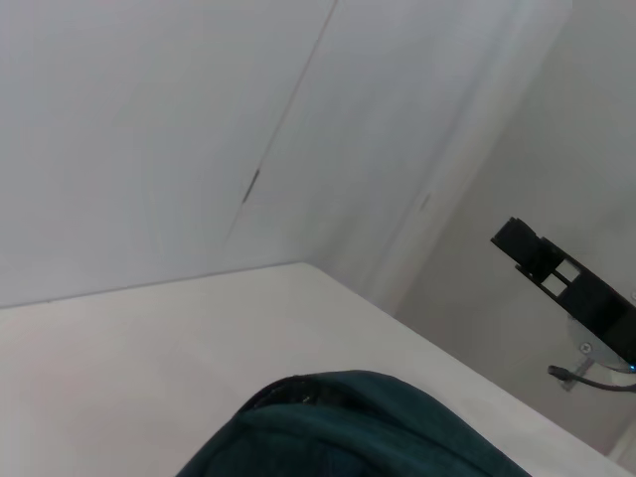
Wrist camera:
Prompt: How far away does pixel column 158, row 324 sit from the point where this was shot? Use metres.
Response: 0.579 m, roughly.

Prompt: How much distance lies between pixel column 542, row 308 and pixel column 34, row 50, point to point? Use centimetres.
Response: My estimate is 139.0 cm.

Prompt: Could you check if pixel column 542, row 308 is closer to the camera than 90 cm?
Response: no

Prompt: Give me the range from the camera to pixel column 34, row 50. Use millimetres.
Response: It's about 378 mm away.

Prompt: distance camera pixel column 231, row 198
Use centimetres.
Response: 65.7 cm or so.

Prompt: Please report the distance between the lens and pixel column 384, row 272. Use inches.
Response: Pixel column 384, row 272 sits about 53.0 in away.

